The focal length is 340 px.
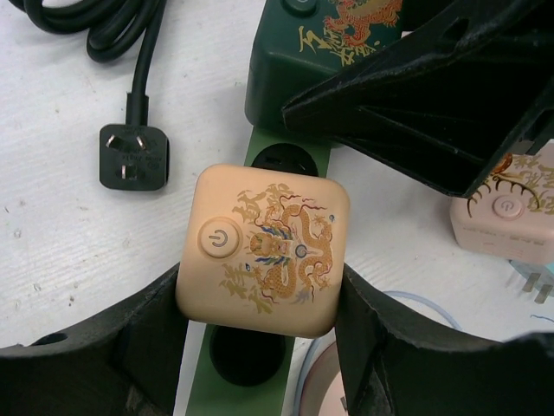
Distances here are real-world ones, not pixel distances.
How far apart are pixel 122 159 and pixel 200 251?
0.091 metres

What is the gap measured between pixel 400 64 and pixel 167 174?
13.5cm

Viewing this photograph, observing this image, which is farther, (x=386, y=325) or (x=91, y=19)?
(x=91, y=19)

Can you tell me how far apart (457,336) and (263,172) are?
78 mm

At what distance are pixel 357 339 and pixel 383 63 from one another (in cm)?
8.5

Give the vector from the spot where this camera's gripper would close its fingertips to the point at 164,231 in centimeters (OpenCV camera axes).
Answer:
(-6.1, -1.2, 4.7)

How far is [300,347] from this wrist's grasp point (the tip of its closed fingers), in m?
0.082

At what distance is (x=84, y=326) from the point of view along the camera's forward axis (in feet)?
0.270

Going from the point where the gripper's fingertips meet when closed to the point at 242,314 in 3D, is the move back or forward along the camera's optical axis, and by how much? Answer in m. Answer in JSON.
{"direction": "back", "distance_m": 0.037}

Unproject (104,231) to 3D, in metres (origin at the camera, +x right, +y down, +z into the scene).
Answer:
(-0.100, 0.012, 0.188)

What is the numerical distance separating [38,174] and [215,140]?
0.099 m

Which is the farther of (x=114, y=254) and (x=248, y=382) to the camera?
(x=114, y=254)

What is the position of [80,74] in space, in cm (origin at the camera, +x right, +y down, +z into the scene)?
(-11.9, -8.0, 19.7)

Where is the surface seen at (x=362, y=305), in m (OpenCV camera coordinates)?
(0.023, 0.027, 0.097)

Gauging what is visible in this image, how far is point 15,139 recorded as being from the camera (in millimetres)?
184

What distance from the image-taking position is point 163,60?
0.686ft

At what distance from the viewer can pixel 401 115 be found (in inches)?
4.66

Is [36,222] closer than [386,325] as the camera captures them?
No

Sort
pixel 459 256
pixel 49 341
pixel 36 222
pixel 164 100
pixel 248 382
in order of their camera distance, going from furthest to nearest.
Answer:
pixel 459 256 > pixel 164 100 > pixel 36 222 > pixel 248 382 > pixel 49 341

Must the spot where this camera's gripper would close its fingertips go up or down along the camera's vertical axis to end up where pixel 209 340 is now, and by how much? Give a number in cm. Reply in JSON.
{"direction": "down", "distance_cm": 3.4}

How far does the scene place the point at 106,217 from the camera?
189 millimetres

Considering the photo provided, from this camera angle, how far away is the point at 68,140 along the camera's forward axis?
0.190m

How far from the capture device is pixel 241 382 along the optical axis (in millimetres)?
152

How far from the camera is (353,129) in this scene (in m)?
0.137

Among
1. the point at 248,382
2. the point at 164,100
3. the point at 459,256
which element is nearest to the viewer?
the point at 248,382

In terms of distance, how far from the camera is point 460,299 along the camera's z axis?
233 millimetres

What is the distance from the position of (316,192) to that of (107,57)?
0.158 m
